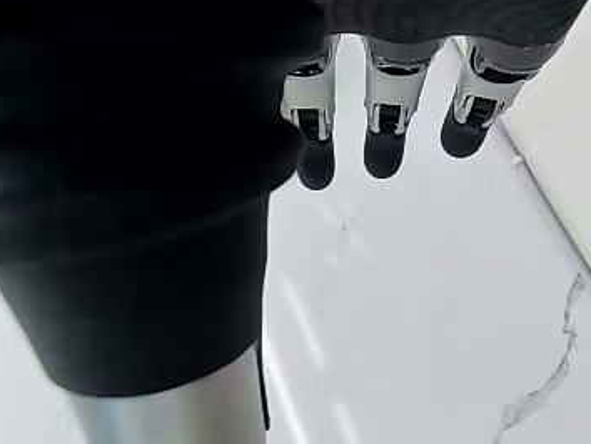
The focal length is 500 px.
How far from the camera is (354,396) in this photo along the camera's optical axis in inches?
18.15

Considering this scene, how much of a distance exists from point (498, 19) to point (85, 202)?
0.077m

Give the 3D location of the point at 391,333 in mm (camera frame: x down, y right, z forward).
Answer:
(106, 91, 468)

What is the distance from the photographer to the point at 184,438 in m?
0.057

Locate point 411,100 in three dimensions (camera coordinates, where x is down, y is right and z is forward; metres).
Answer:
(-0.036, 0.036, 0.160)

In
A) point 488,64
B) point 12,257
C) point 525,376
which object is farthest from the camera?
point 525,376

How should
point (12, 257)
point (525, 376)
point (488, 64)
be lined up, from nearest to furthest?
point (12, 257) < point (488, 64) < point (525, 376)

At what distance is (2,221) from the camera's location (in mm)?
48

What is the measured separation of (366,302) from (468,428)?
14.6 cm

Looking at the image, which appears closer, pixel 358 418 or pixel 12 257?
pixel 12 257

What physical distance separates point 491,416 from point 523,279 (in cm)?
12.3

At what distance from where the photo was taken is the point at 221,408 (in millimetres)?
58

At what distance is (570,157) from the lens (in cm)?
39.4

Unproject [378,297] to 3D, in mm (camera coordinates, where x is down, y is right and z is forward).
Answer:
(74, 81, 483)

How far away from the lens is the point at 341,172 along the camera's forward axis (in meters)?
0.540

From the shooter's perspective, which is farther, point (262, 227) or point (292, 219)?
point (292, 219)

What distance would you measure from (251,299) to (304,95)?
10.7cm

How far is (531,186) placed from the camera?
464 mm

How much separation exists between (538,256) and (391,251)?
131 mm

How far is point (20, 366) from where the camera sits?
617mm

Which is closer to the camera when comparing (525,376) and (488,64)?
(488,64)

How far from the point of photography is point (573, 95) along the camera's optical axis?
36.2 centimetres

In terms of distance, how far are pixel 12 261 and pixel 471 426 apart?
44.3cm
